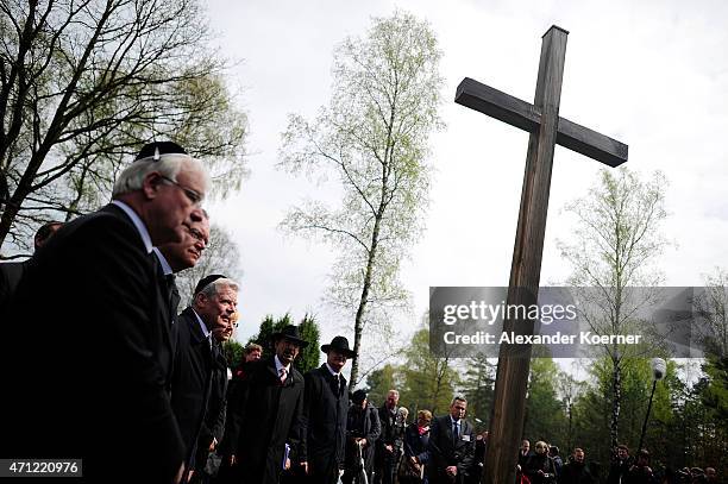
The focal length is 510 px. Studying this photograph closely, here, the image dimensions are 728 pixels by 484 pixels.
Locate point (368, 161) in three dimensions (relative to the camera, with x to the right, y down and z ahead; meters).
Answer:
(0.14, -2.71, 17.19)

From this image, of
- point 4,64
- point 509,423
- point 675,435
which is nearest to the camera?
point 509,423

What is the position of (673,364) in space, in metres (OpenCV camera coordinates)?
(17.36, 6.86, 28.75)

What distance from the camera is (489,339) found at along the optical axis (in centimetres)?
2881

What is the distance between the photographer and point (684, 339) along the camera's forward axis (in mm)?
21281

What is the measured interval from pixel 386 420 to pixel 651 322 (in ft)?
47.6

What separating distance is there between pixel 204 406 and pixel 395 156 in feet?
48.2

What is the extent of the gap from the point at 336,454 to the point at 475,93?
4716 millimetres

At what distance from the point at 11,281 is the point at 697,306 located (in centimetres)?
2485

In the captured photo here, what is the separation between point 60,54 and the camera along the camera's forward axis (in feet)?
35.9

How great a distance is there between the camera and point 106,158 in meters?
12.6

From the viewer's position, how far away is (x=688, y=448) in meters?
26.5

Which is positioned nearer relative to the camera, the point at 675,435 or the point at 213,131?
the point at 213,131

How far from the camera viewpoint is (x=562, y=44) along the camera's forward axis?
4.12 m

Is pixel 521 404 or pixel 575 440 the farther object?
pixel 575 440

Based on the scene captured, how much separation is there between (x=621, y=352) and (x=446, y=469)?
621 inches

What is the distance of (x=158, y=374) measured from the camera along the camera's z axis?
1336mm

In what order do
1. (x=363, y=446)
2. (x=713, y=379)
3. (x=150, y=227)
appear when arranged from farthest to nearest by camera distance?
(x=713, y=379)
(x=363, y=446)
(x=150, y=227)

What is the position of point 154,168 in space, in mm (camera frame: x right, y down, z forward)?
(-681, -239, 1665)

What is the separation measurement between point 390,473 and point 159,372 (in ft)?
39.9

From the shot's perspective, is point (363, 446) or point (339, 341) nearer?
point (339, 341)

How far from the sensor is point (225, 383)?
4.37 m

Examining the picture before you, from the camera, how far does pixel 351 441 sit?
878cm
